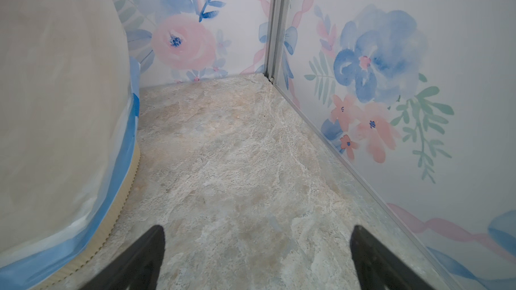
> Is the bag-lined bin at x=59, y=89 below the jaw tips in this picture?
no
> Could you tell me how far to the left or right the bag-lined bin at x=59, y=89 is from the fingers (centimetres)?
left: 13 cm
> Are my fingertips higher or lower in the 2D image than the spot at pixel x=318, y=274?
higher
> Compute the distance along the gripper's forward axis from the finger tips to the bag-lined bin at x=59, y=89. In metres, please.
approx. 0.06 m
